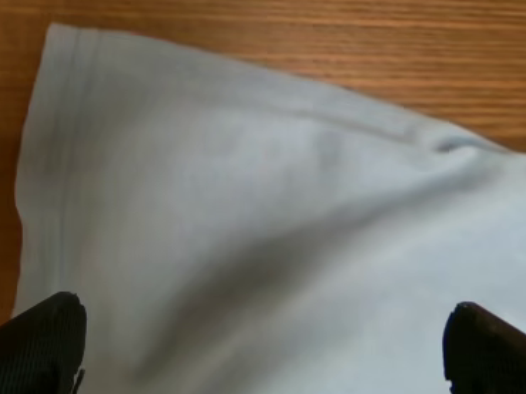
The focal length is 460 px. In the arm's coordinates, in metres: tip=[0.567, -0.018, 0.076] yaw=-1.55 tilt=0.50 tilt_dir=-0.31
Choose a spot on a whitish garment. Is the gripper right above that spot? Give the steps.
Whitish garment: at (272, 219)
Going straight down, the gripper lands at: (229, 249)
Error right in the picture ≈ 0.016 m
Error up in the picture ≈ 0.011 m
Picture right, in the arm's axes = (cos(yaw), sin(yaw)) = (cos(-1.55), sin(-1.55)) = (0.021, -1.000)
Picture up, in the arm's axes = (-sin(yaw), cos(yaw)) = (1.000, 0.021)
Move = error right · picture right + error up · picture up = 0.016 · (0.021, -1.000) + 0.011 · (1.000, 0.021) = (0.011, -0.016) m
Target = tip + move = (0.567, -0.018) + (0.011, -0.016) = (0.578, -0.034) m
Length of the move = √(0.011² + (-0.016)²) = 0.019 m
Lined up (within 0.02 m)? 0.019 < 0.02, so yes
